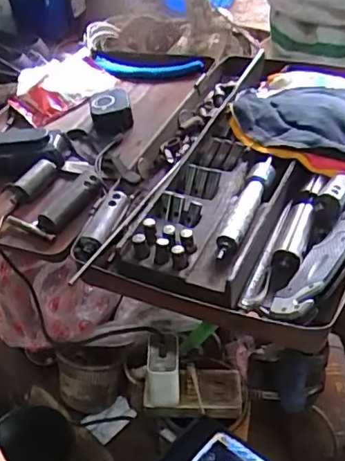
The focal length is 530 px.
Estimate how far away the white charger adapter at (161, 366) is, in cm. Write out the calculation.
Opposite edges: (163, 334), (163, 407)
True span: about 7.1 cm
Span in pixels = 407 - 334 = 73 px
Distance from the camera = focal length * true span / span in pixels = 530 * 7.1 / 73 = 51.5 cm
